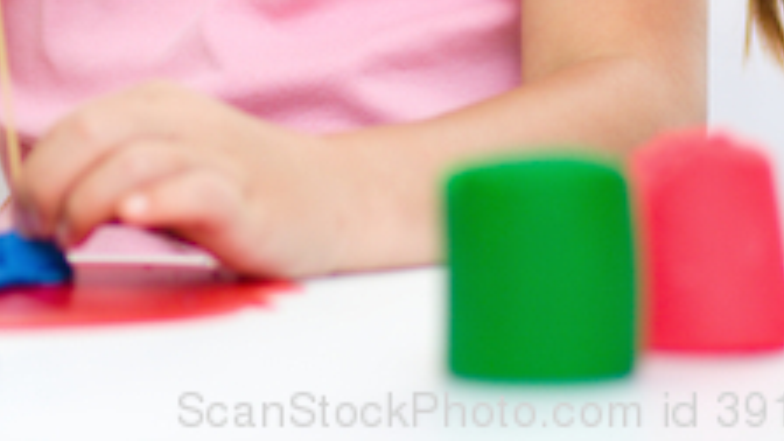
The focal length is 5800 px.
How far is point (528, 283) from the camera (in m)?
1.599
